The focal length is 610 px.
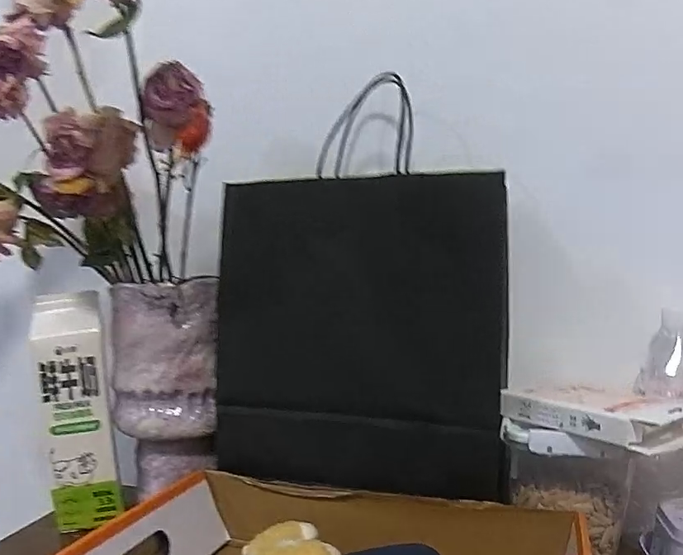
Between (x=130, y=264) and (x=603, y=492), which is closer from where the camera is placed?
(x=603, y=492)

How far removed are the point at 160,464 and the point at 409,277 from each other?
0.30 m

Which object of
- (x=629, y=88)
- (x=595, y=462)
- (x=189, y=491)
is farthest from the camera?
(x=629, y=88)

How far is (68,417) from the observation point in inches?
21.30

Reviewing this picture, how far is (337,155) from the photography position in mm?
622

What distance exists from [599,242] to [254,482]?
1.254 ft

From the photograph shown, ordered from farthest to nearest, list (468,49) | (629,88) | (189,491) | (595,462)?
(468,49) > (629,88) > (189,491) > (595,462)

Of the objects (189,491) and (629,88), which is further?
(629,88)

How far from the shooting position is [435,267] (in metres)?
0.47

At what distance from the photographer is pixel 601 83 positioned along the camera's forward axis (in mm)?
538

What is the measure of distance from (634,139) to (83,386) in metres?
0.57

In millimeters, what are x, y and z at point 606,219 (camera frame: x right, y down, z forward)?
(244, -64, 539)

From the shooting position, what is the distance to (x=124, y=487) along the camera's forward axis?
0.60 meters

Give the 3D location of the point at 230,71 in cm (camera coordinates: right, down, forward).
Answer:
(-12.3, -23.6, 66.0)

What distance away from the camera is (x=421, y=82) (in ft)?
1.95

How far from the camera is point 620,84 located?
1.746 feet

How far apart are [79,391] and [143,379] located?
69 millimetres

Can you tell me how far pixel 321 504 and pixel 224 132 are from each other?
40.9cm

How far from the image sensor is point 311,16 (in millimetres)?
630

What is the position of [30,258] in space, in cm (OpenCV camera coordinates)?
(-29.7, -3.3, 54.0)

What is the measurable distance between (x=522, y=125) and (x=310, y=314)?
27.1cm

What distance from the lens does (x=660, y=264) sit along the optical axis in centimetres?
52.2
